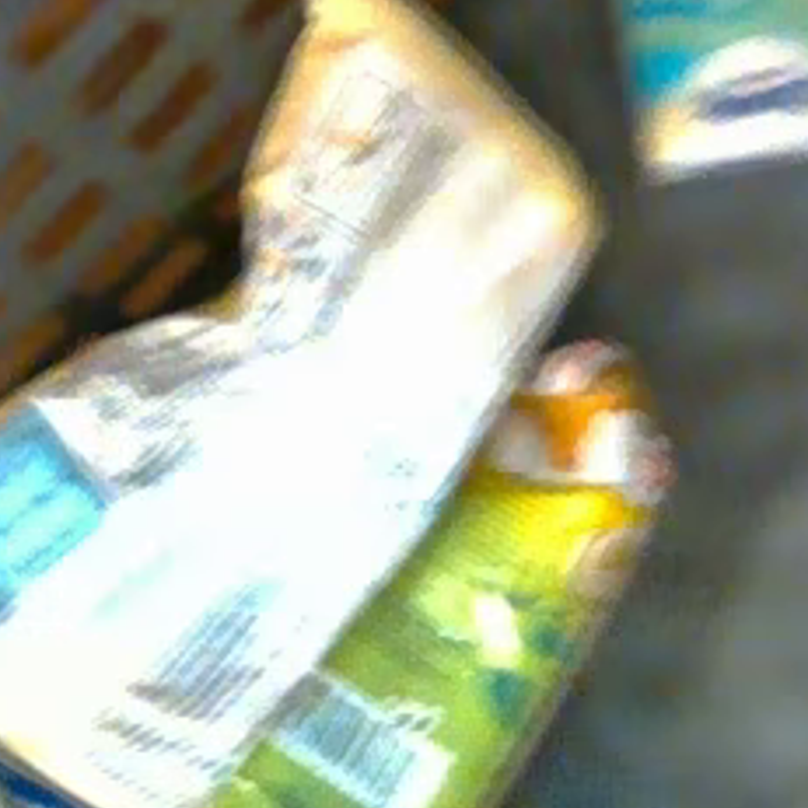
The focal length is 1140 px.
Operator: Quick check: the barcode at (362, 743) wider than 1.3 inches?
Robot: no
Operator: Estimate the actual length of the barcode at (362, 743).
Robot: 1.3 inches
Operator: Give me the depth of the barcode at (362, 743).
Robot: 9.3 inches
